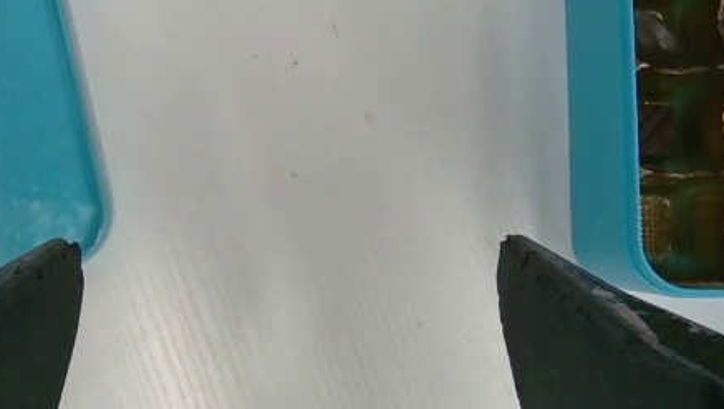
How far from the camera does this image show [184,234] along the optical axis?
0.320 m

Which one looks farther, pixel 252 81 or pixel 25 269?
pixel 252 81

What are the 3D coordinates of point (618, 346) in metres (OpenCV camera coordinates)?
(0.033, 0.018, 0.096)

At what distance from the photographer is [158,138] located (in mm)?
321

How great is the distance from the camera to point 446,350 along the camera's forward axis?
1.078 feet

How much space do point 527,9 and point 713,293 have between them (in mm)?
148

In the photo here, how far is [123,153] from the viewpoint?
1.046 feet

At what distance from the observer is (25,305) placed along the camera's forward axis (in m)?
0.113

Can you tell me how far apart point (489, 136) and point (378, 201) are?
0.059 m

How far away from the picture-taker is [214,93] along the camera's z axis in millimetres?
324

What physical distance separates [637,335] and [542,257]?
0.034 meters

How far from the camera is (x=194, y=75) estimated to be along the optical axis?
32.3 cm

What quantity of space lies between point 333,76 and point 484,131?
0.074m

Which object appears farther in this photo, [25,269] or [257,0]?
[257,0]

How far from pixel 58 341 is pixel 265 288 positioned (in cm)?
19.2

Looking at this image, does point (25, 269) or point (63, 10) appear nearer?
point (25, 269)

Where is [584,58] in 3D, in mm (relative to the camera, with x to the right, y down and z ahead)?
(96, -64, 320)

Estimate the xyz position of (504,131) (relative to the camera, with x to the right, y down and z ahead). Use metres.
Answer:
(0.065, -0.034, 0.336)

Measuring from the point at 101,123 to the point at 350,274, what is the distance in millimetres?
133

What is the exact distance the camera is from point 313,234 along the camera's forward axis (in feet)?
1.067

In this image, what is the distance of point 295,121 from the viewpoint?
32.7 cm
